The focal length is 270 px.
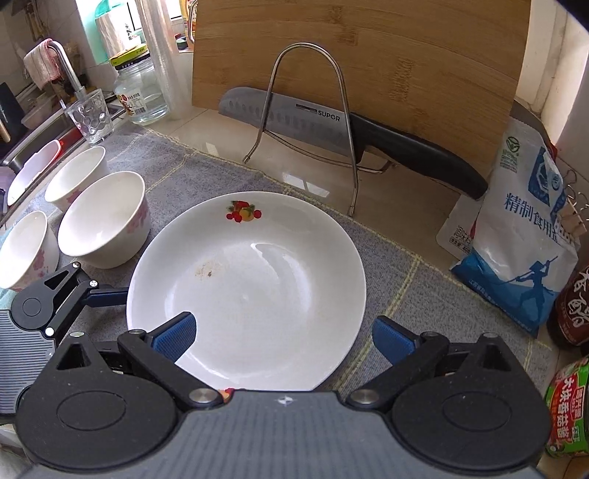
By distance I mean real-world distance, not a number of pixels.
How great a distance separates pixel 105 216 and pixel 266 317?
220 millimetres

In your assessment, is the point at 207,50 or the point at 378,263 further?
the point at 207,50

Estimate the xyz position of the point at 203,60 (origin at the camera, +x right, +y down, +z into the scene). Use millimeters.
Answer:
(-101, -237, 271)

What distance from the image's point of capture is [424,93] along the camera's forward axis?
175 millimetres

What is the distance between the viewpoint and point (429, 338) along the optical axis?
0.088 m

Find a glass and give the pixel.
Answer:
(92, 116)

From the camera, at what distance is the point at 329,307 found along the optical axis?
192 millimetres

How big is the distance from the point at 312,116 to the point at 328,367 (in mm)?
211

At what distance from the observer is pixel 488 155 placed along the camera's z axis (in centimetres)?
17.0

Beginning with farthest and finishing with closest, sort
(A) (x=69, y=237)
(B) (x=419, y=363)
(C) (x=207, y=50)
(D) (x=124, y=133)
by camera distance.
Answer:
(D) (x=124, y=133)
(C) (x=207, y=50)
(A) (x=69, y=237)
(B) (x=419, y=363)

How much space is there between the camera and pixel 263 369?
178 millimetres

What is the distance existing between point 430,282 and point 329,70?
206 millimetres

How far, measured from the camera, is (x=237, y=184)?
0.296m

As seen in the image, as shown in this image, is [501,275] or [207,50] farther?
[207,50]

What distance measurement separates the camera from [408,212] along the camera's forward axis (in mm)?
258

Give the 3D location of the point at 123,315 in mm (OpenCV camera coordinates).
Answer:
(-148, 59, 218)

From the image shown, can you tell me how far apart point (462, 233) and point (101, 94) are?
0.604 m

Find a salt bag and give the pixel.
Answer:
[523,236]

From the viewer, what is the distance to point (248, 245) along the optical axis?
0.240 metres

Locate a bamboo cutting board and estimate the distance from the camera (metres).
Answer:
[353,55], 0.188 metres

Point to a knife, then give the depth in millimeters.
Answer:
[331, 125], 228 millimeters
